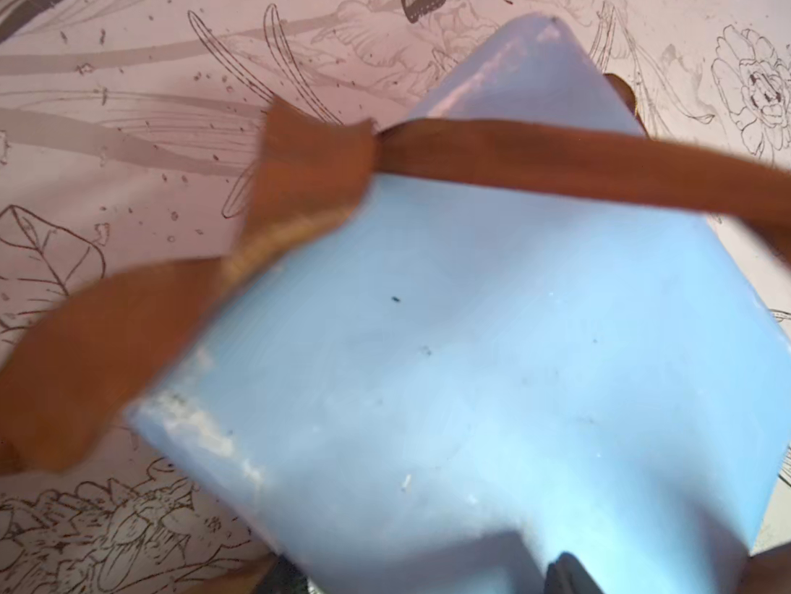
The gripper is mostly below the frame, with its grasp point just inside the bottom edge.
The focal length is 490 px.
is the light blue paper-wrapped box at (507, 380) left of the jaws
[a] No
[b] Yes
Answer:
a
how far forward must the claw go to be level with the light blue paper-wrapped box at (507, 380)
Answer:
0.8 in.
